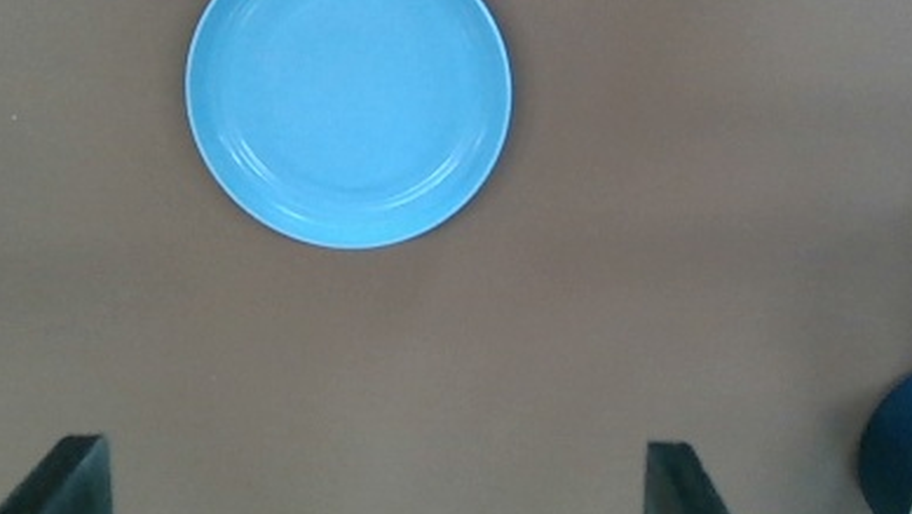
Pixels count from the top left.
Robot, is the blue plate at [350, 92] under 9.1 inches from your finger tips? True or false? False
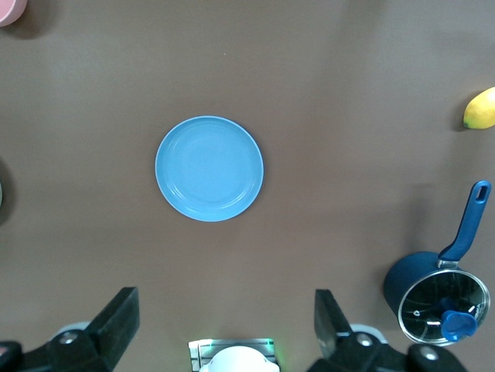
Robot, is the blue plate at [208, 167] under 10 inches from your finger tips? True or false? False
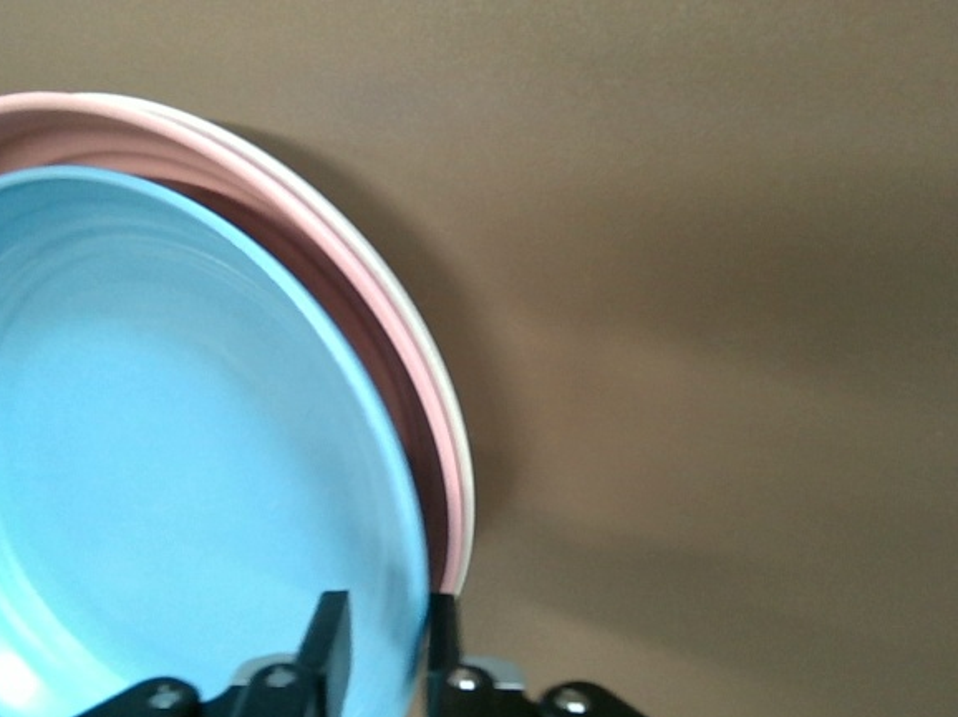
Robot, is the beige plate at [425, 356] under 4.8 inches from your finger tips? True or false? True
